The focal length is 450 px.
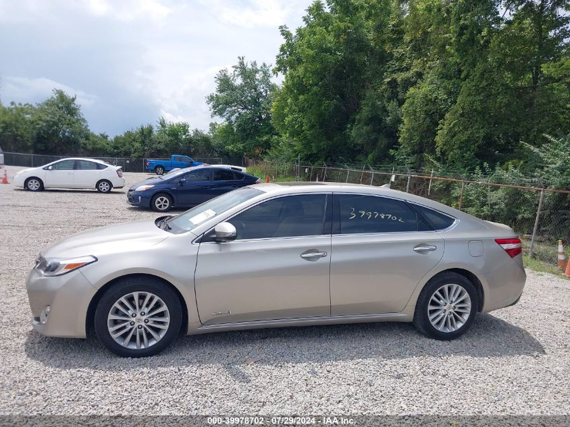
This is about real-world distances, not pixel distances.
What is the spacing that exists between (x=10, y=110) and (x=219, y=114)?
2385 centimetres

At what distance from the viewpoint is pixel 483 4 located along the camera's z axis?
16709mm

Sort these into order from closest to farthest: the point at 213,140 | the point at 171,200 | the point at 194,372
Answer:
the point at 194,372 → the point at 171,200 → the point at 213,140

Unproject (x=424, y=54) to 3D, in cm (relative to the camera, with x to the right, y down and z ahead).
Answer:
(761, -870, 2451)

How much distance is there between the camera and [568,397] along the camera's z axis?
3685 mm

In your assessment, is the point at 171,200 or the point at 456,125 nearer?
the point at 171,200

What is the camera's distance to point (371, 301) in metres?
4.60

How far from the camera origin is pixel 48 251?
4326mm

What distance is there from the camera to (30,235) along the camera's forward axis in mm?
9551

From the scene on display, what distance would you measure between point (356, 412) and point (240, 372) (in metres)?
1.06

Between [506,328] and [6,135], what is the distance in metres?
55.5

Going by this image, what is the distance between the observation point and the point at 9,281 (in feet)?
20.4

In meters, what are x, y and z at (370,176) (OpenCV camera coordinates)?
(4.40, -1.91, 23.10)

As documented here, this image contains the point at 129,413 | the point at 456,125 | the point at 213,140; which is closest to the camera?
the point at 129,413

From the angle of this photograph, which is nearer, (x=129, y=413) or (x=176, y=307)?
(x=129, y=413)

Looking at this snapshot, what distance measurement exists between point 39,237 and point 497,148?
18273 mm

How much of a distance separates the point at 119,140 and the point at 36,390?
53832mm

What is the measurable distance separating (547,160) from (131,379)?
1370 cm

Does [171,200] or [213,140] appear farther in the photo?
[213,140]

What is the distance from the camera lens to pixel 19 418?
3.09m

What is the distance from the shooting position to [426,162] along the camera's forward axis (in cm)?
2240

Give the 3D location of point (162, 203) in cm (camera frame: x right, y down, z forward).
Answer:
(-391, -32, 1433)

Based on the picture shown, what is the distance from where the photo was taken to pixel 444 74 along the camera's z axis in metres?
21.1
